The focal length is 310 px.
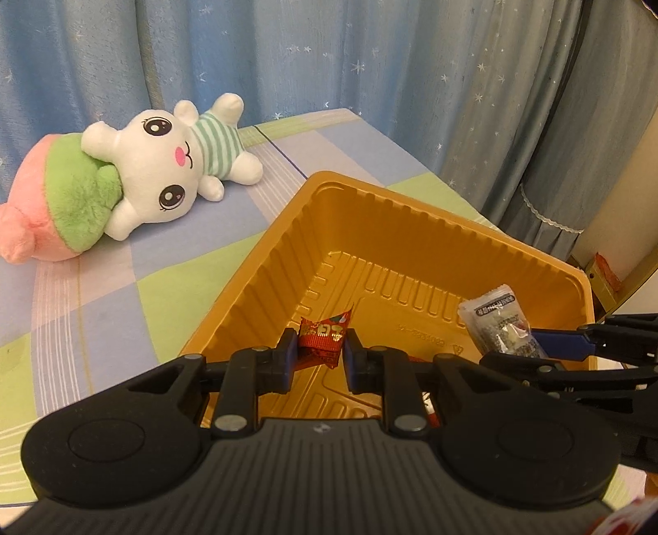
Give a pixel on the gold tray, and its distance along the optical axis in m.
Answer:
[263,264], 0.200 m

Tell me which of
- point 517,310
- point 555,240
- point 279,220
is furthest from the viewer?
point 555,240

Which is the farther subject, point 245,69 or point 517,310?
point 245,69

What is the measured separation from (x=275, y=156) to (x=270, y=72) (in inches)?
7.73

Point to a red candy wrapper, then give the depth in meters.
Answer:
[325,336], 0.144 meters

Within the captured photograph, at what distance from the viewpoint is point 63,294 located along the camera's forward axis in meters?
0.241

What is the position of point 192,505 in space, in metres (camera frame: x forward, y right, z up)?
(0.036, -0.021, -0.041)

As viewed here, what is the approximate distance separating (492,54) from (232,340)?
1.072 meters

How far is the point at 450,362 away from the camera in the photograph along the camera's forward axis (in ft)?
0.292

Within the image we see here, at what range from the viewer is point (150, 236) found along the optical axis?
11.70 inches

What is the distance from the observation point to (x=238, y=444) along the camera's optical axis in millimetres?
53

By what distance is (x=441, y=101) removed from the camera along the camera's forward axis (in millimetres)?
633

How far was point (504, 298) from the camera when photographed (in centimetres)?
17.4

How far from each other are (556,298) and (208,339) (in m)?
0.282

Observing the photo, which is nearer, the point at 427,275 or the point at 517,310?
the point at 517,310

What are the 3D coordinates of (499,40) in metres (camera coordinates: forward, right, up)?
(0.662, 0.564, 0.702)

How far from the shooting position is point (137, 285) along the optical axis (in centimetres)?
25.7

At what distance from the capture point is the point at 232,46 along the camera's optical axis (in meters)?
0.425

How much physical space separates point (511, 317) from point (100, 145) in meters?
0.374
